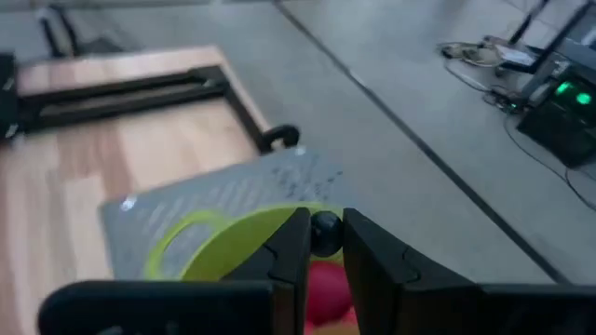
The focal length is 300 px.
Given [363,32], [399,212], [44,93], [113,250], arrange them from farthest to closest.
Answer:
[363,32], [399,212], [44,93], [113,250]

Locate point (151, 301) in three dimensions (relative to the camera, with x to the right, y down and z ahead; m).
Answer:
(-0.017, 0.016, 0.036)

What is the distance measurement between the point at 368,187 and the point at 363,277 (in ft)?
5.291

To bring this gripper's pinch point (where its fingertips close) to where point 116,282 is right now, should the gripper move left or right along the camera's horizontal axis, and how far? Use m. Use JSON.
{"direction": "left", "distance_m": 0.032}

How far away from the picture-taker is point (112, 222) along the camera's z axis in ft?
0.784

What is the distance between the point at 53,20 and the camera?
39.82 inches

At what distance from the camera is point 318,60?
7.750 feet

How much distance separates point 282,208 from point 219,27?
2.530 metres

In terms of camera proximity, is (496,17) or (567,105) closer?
(567,105)

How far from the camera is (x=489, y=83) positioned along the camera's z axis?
9.010 ft

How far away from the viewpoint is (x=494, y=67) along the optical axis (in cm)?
295.7

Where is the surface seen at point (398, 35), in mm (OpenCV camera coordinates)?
(983, -1315, 2984)

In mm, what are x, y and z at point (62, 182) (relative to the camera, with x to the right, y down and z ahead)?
(-310, 19, 395)

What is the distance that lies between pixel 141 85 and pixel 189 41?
1.876m

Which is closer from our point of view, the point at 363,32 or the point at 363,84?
the point at 363,84

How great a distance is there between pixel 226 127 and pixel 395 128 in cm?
169.8

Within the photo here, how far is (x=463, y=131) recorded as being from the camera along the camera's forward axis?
2.175 metres

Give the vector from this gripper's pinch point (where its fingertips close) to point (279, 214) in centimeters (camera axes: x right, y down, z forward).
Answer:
(-2.3, 1.2, 9.0)

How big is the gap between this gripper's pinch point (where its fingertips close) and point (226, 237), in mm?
94

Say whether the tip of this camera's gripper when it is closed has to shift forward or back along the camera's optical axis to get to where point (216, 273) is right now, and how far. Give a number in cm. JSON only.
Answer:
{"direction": "forward", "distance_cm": 6.9}

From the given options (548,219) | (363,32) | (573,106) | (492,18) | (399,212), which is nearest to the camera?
(399,212)

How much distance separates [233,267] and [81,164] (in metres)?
0.355

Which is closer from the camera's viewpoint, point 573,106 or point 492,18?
point 573,106

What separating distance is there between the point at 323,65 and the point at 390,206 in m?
1.271

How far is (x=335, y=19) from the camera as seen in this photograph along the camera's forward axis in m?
2.935

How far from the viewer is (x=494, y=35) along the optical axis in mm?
3473

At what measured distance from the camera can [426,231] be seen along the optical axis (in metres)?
1.540
